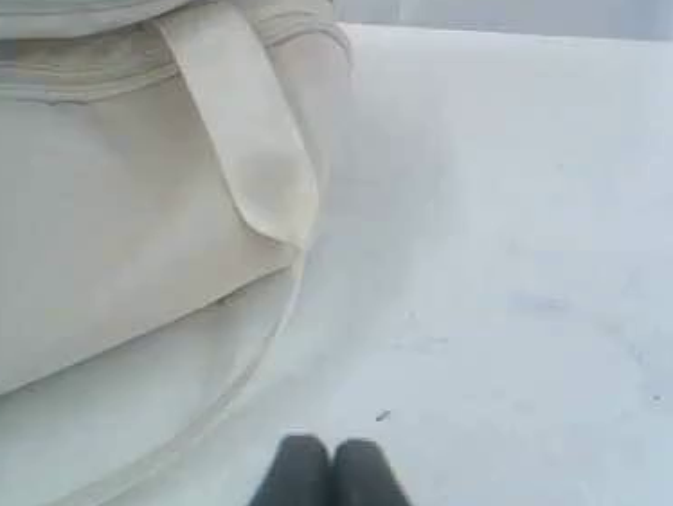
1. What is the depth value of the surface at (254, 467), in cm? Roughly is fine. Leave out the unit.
33
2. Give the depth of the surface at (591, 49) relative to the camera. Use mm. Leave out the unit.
664
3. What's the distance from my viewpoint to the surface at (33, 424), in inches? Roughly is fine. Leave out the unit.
14
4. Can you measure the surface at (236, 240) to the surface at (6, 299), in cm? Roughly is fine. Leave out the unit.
10
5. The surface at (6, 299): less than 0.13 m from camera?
no
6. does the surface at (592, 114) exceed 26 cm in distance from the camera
yes
